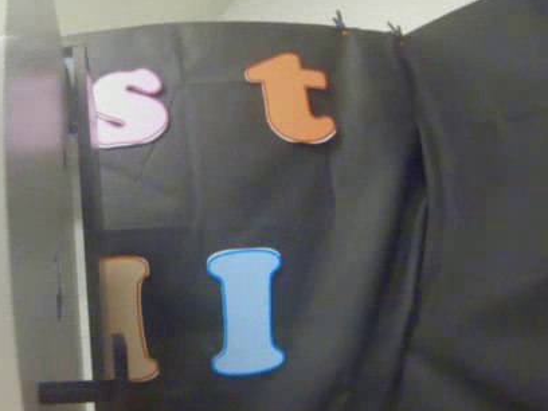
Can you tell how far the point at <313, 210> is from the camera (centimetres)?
94.4 cm
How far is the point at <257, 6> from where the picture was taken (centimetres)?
175.3 cm
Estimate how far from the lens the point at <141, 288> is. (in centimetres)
86.1 cm
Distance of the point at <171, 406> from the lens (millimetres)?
829 mm
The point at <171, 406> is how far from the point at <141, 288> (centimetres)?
30.5 cm
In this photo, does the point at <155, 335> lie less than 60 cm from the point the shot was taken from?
Nope
